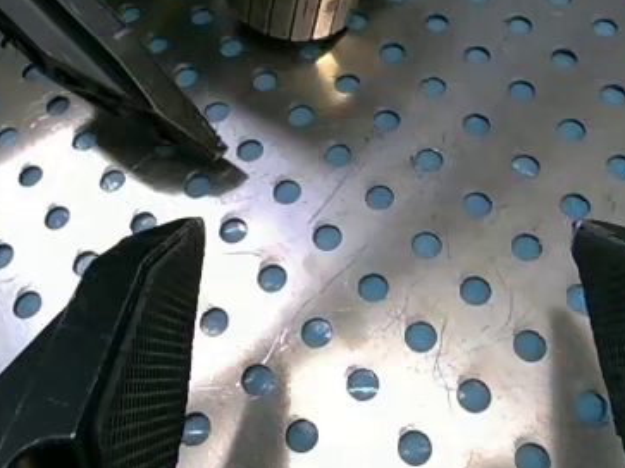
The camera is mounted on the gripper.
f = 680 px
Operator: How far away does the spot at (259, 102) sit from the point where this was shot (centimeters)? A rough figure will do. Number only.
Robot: 17
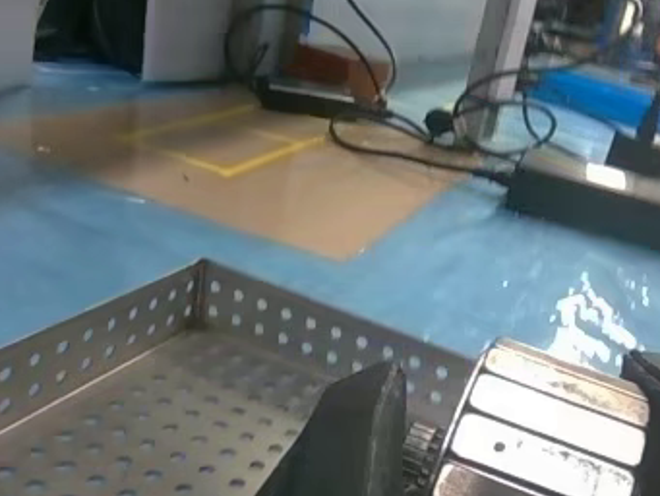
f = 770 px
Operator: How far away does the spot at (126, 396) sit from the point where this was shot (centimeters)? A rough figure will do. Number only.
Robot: 36
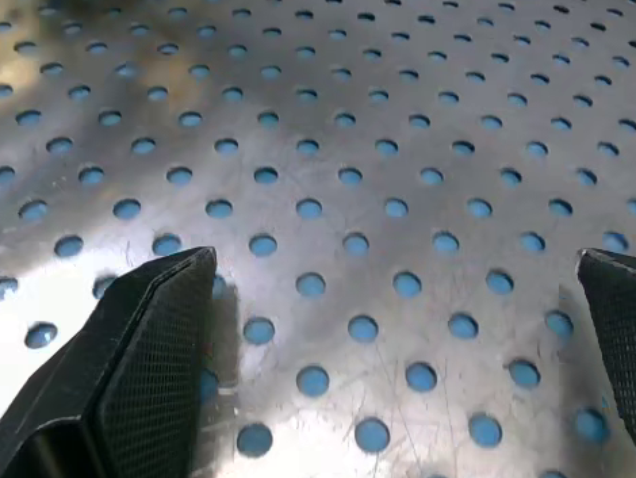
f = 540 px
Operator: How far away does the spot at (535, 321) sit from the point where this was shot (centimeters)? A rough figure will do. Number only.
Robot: 11
